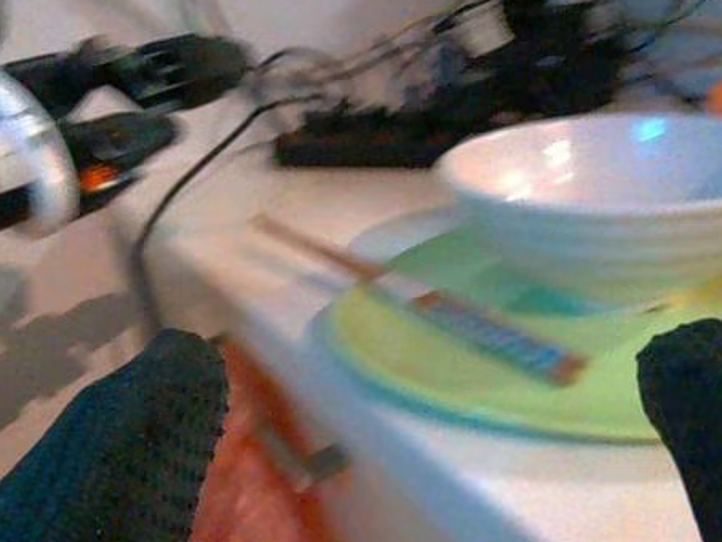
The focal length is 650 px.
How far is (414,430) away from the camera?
0.23m

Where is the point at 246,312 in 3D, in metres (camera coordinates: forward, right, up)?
(0.364, -0.064, -0.023)

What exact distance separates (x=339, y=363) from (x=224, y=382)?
186 mm

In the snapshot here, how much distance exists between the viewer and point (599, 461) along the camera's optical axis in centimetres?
20.6

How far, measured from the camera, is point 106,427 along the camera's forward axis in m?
0.07

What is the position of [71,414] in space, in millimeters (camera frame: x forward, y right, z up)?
(74, -33, -16)

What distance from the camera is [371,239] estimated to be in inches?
16.54

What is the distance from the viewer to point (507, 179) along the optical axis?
33.0 centimetres

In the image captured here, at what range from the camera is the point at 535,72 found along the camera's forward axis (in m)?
0.65

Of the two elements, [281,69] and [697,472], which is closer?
[697,472]

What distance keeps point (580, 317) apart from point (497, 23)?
470 mm

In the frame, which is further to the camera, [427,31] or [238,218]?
[427,31]

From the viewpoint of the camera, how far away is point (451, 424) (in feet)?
0.77

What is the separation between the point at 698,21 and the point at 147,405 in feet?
2.23

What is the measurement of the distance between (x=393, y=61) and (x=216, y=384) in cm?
73.3

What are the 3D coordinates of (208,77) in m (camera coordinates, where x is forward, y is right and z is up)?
(0.300, -0.069, 0.087)

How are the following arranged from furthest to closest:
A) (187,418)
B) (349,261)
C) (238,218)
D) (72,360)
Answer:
(72,360) > (238,218) > (349,261) > (187,418)

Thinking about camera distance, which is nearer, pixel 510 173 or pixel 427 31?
pixel 510 173

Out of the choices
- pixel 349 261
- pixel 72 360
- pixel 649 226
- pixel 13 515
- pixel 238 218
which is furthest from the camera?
pixel 72 360

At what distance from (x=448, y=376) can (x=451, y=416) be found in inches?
0.70

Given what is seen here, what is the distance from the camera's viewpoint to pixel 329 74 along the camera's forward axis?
74.3 centimetres

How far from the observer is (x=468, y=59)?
27.43 inches

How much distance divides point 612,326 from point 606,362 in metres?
0.03
